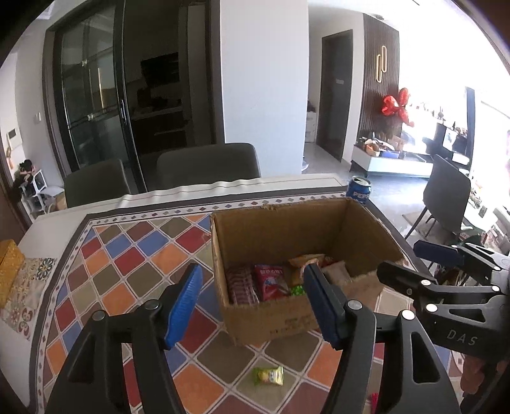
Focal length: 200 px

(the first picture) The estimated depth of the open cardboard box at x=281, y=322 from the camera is 199 mm.
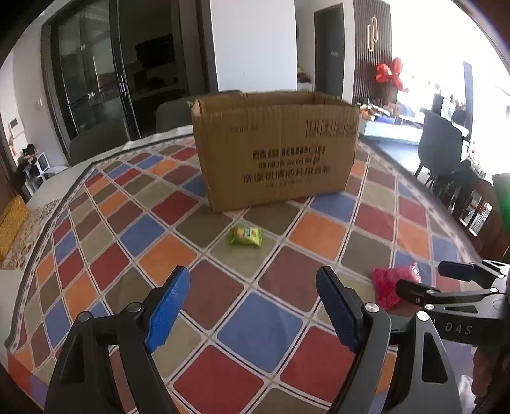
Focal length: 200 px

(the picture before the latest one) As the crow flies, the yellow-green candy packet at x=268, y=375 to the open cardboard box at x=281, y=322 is 98 mm.
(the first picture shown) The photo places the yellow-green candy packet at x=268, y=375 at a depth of 203 mm.
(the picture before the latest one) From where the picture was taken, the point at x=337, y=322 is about 71 mm away.
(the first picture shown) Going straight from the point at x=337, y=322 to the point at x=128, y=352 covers 339 mm.
